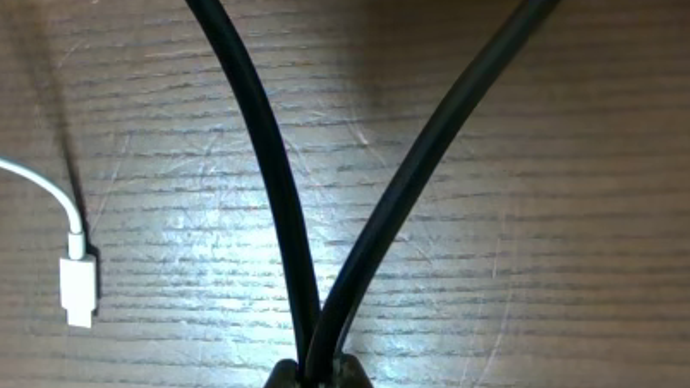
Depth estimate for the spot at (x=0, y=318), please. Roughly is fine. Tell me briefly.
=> The camera sees the spot at (x=0, y=318) at a depth of 0.17 metres.
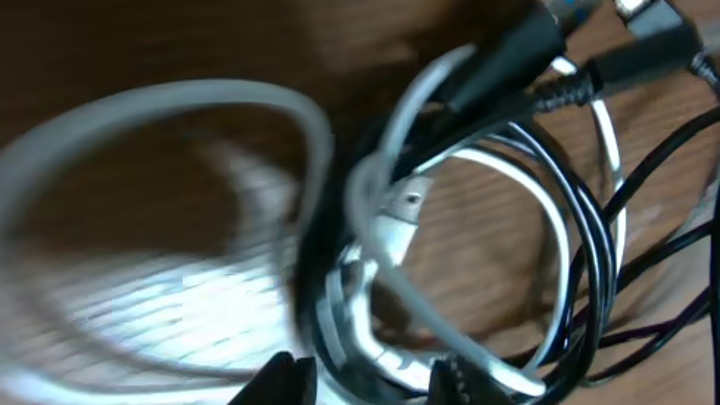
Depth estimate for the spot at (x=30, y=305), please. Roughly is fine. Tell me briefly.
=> The camera sees the spot at (x=30, y=305) at a depth of 0.10 metres.
